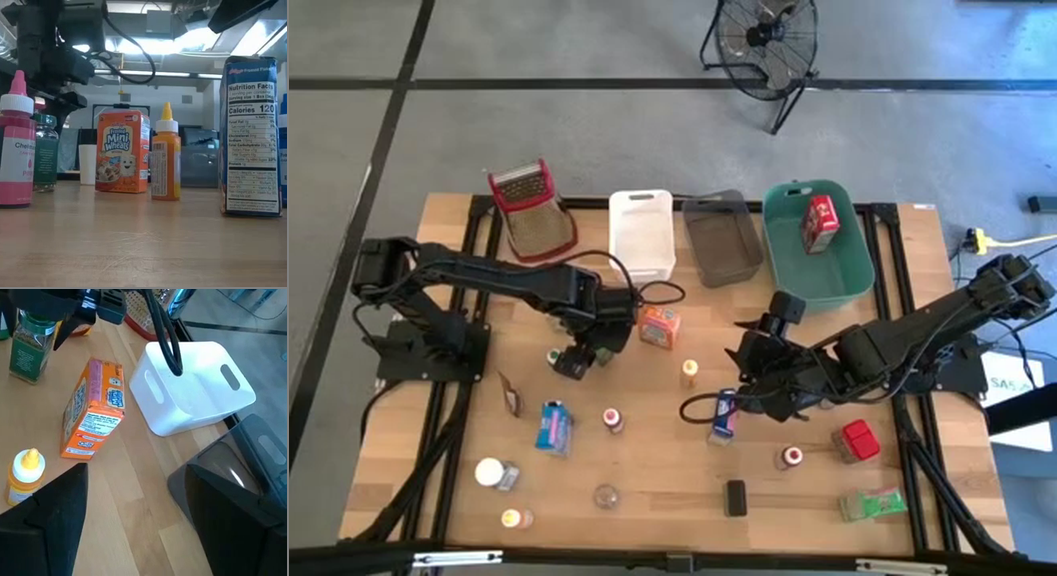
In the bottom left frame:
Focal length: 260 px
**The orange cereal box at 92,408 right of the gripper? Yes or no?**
no

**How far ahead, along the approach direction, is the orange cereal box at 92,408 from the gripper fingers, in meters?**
around 0.15 m

